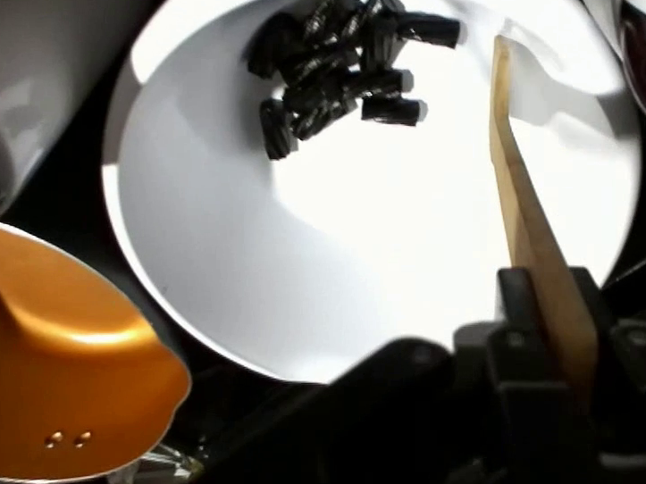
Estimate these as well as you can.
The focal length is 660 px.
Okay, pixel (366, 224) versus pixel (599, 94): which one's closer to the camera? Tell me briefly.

Looking at pixel (366, 224) and pixel (599, 94), what sits nearer the lens is pixel (599, 94).

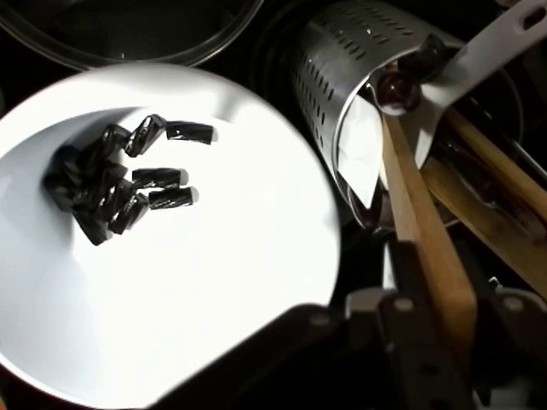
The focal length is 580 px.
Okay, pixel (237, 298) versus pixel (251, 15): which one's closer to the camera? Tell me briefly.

Looking at pixel (237, 298) and pixel (251, 15), what sits nearer the lens is pixel (251, 15).

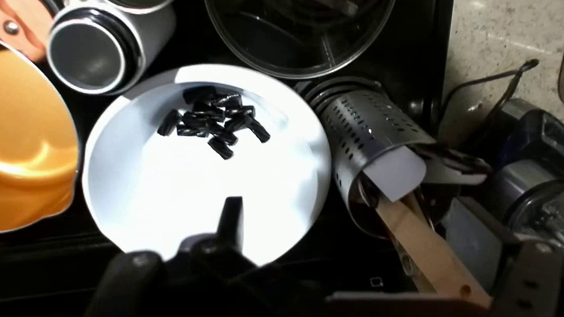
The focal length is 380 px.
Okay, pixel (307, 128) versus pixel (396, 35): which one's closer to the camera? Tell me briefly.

Looking at pixel (307, 128) and pixel (396, 35), what sits nearer the lens is pixel (307, 128).

